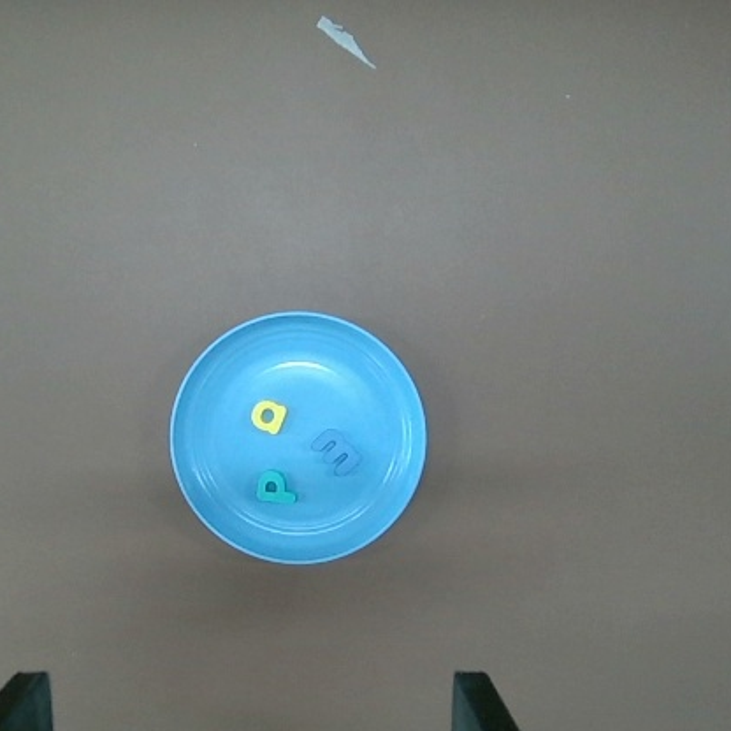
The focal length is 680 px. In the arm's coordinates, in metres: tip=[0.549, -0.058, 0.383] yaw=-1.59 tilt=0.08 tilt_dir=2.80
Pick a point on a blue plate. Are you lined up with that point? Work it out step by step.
Blue plate: at (297, 420)
Where the gripper would land: (297, 426)
Gap right in the picture: about 0.001 m
Gap up in the picture: about 0.004 m
Picture right, in the arm's axes = (cos(yaw), sin(yaw)) = (cos(-1.59), sin(-1.59)) = (-0.019, -1.000)
Picture up, in the arm's axes = (-sin(yaw), cos(yaw)) = (1.000, -0.019)
Move = gap right * picture right + gap up * picture up = 0.001 * (-0.019, -1.000) + 0.004 * (1.000, -0.019) = (0.004, -0.001) m
Goal = tip + move = (0.549, -0.058) + (0.004, -0.001) = (0.553, -0.059) m
Length of the move = sqrt(0.004^2 + (-0.001)^2) = 0.004 m
Lined up (within 0.02 m)? 0.004 < 0.02, so yes
